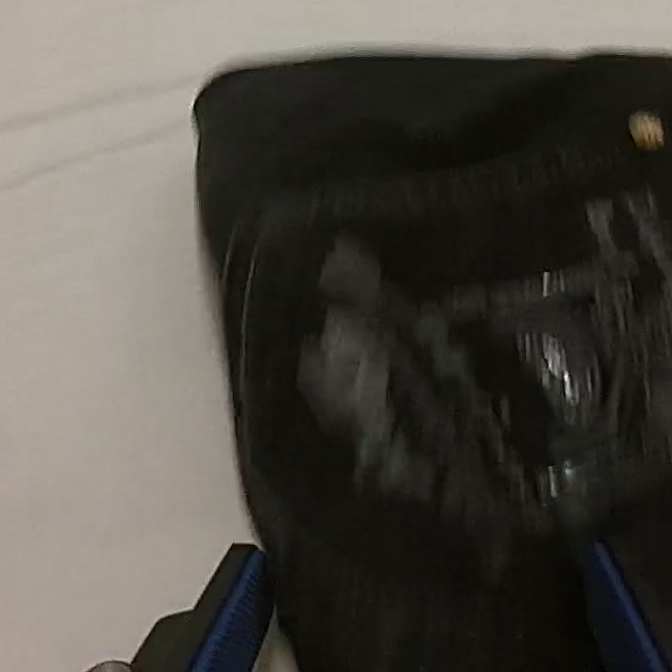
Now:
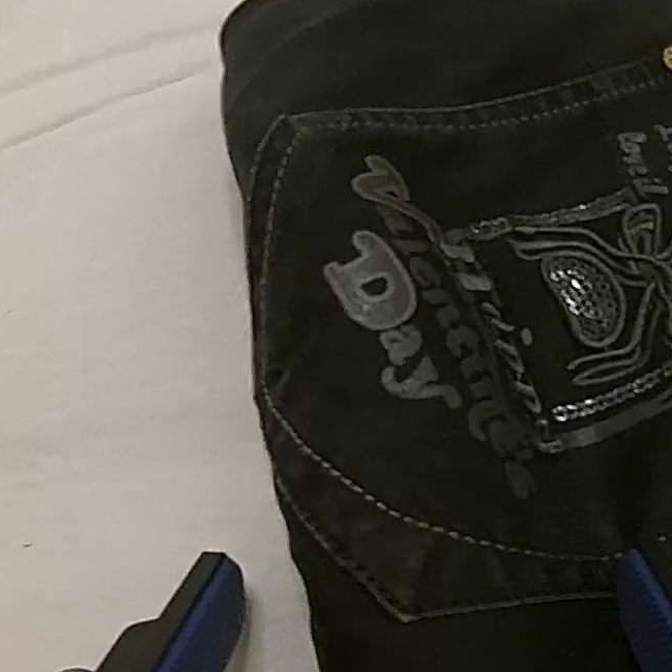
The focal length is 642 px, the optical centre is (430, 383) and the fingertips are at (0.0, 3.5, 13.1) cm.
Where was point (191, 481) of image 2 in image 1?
[178, 547]
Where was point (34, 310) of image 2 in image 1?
[9, 369]
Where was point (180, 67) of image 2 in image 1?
[152, 127]
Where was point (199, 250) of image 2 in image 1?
[176, 316]
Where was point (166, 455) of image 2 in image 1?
[151, 519]
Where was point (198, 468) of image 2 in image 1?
[185, 533]
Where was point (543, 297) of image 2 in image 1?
[519, 370]
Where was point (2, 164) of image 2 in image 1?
out of view
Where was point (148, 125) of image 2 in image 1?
[121, 186]
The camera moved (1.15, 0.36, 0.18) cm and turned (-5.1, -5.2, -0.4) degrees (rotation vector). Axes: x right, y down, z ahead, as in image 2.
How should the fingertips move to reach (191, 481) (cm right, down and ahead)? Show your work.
In image 1: (178, 547)
Lens distortion: too large to triangulate
Depth by eye ≈ 16.0 cm
Right of the camera ≈ -6.3 cm
Down from the camera ≈ 2.6 cm
Offset = (right, down, depth) - fingertips = (-6.3, 2.6, 16.0) - (0.0, 3.5, 13.1) = (-6.3, -0.9, 2.9) cm
Is that point where the fingertips would close? no
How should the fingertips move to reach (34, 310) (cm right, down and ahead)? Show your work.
In image 1: (9, 369)
Lens distortion: too large to triangulate
Depth by eye ≈ 18.8 cm
Right of the camera ≈ -13.5 cm
Down from the camera ≈ -2.5 cm
Offset = (right, down, depth) - fingertips = (-13.5, -2.5, 18.8) - (0.0, 3.5, 13.1) = (-13.5, -6.0, 5.7) cm
Is that point where the fingertips would close? no
